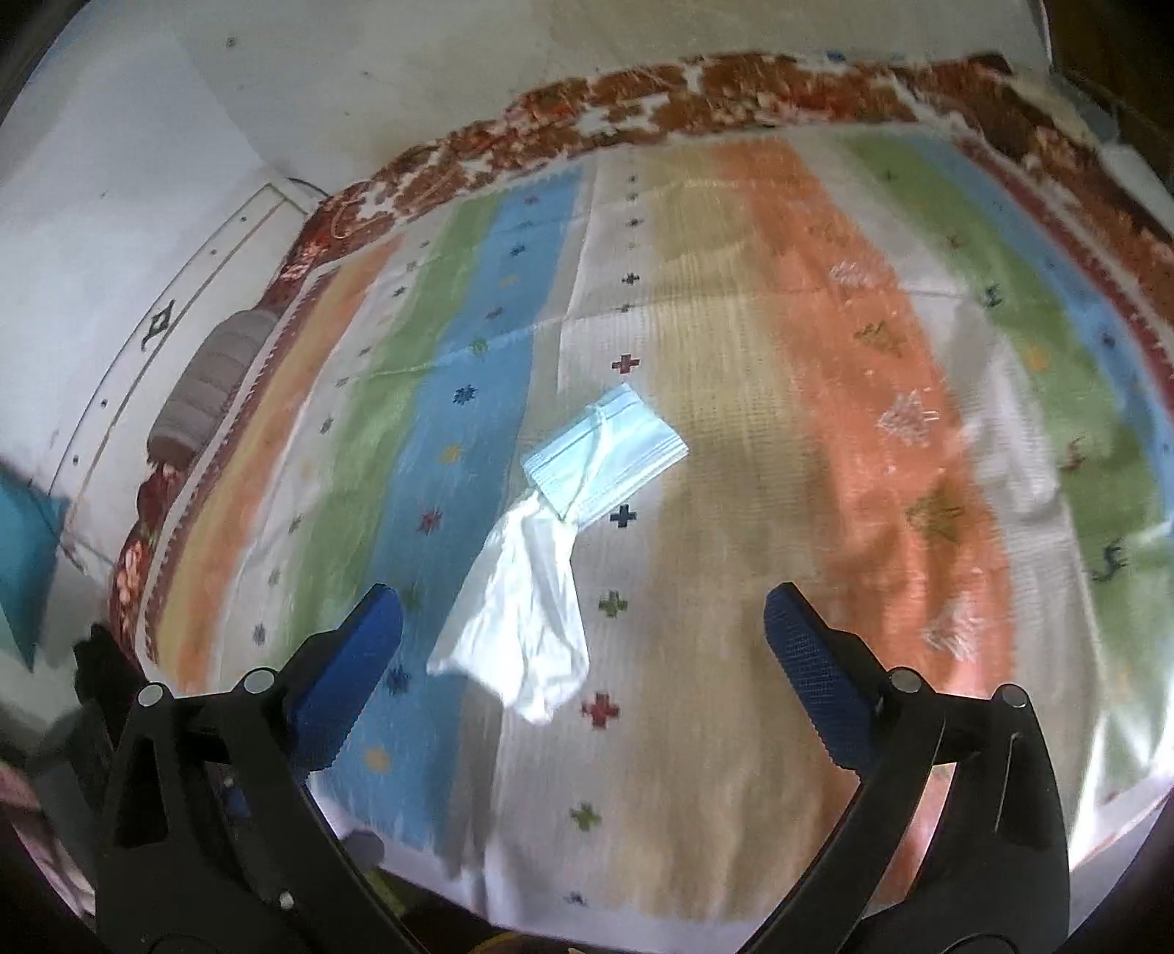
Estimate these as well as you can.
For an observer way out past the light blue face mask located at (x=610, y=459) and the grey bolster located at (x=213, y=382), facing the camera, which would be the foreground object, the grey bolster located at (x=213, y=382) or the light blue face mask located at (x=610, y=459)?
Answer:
The grey bolster.
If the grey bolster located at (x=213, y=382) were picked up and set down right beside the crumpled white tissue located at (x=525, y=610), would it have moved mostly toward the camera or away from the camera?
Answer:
Toward the camera.
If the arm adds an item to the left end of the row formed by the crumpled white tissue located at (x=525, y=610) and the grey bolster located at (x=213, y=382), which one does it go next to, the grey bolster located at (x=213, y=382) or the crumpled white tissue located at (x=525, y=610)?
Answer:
The grey bolster.
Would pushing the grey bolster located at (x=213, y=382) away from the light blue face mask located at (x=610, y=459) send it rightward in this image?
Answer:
No.
